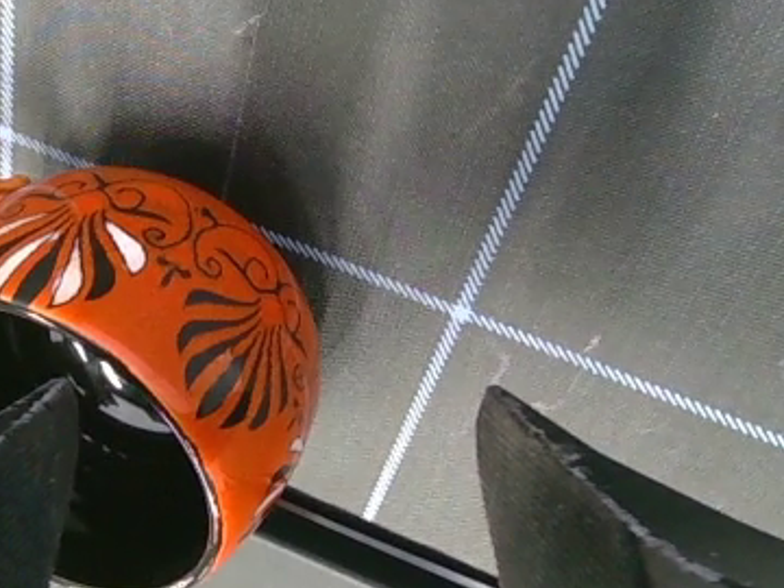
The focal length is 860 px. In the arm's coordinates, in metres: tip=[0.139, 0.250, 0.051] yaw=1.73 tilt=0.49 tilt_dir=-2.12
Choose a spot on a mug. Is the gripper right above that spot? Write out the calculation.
Mug: at (116, 282)
Spot straight below the gripper: (274, 407)
Gap right in the picture ≈ -0.024 m
Gap up in the picture ≈ 0.024 m
Picture right, in the arm's axes = (cos(yaw), sin(yaw)) = (cos(1.73), sin(1.73)) = (-0.159, 0.987)
Picture up, in the arm's axes = (-sin(yaw), cos(yaw)) = (-0.987, -0.159)
Move = gap right × picture right + gap up × picture up = -0.024 × (-0.159, 0.987) + 0.024 × (-0.987, -0.159) = (-0.020, -0.028) m
Target = tip + move = (0.139, 0.250) + (-0.020, -0.028) = (0.119, 0.222) m
Length of the move = √((-0.020)² + (-0.028)²) = 0.034 m
Lined up (within 0.02 m)? 0.034 ≥ 0.02, so no
